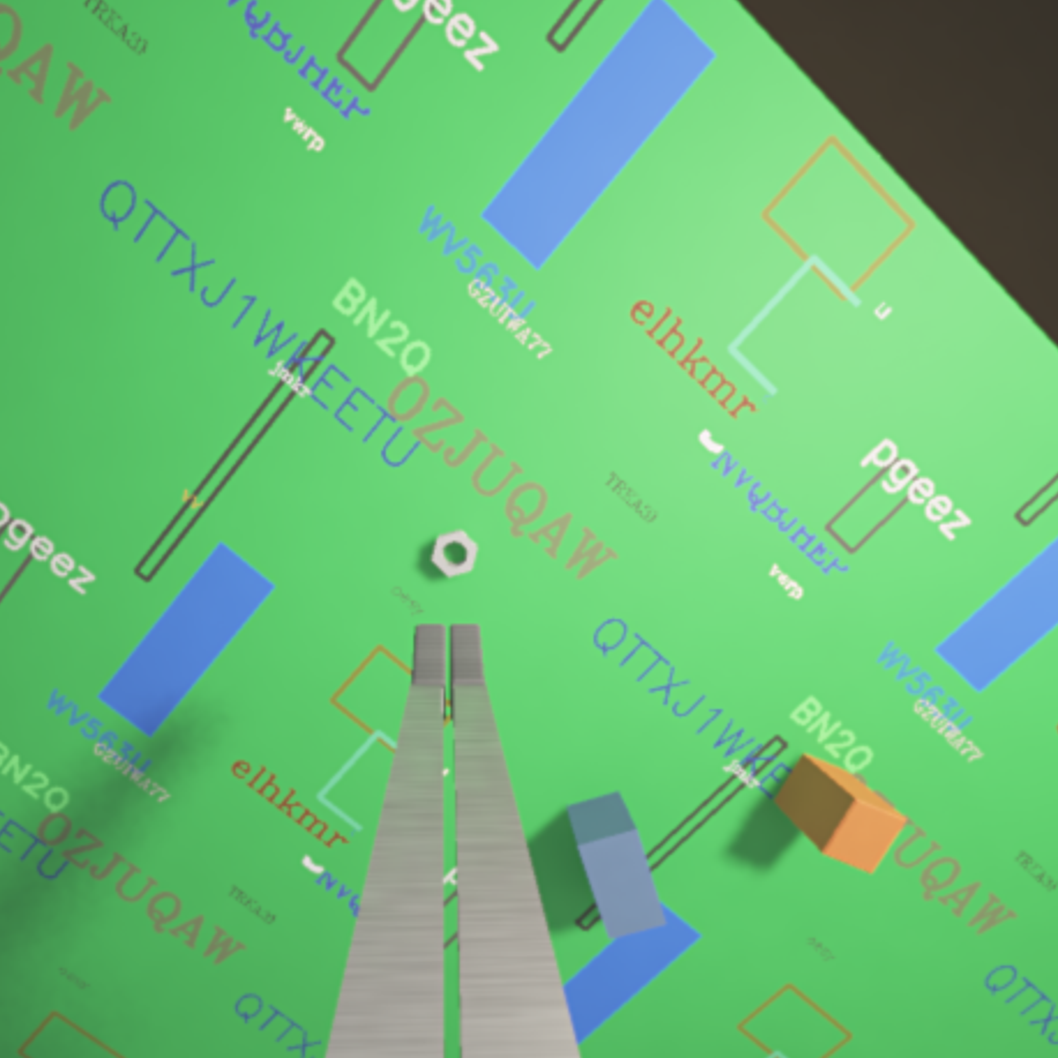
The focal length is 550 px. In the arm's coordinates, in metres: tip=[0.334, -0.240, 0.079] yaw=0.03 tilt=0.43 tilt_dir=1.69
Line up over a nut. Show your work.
Nut: at (446, 564)
Where the gripper would land: (455, 568)
Gap right in the picture ≈ -0.004 m
Gap up in the picture ≈ 0.001 m
Picture right, in the arm's axes = (cos(yaw), sin(yaw)) = (cos(0.03), sin(0.03)) = (1.000, 0.030)
Picture up, in the arm's axes = (-sin(yaw), cos(yaw)) = (-0.030, 1.000)
Move = gap right × picture right + gap up × picture up = -0.004 × (1.000, 0.030) + 0.001 × (-0.030, 1.000) = (-0.004, 0.001) m
Target = tip + move = (0.334, -0.240) + (-0.004, 0.001) = (0.330, -0.239) m
Distance to move = √((-0.004)² + 0.001²) = 0.004 m
Lined up before the move (within 0.02 m)? 0.004 < 0.02, so yes
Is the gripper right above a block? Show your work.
Block: at (615, 865)
Where the gripper would land: (455, 568)
Gap right in the picture ≈ 0.078 m
Gap up in the picture ≈ -0.142 m
Picture right, in the arm's axes = (cos(yaw), sin(yaw)) = (cos(0.03), sin(0.03)) = (1.000, 0.030)
Picture up, in the arm's axes = (-sin(yaw), cos(yaw)) = (-0.030, 1.000)
Move = gap right × picture right + gap up × picture up = 0.078 × (1.000, 0.030) + (-0.142) × (-0.030, 1.000) = (0.082, -0.140) m
Target = tip + move = (0.334, -0.240) + (0.082, -0.140) = (0.416, -0.380) m
Distance to move = √(0.082² + (-0.140)²) = 0.162 m
Lined up (within 0.02 m)? 0.162 ≥ 0.02, so no
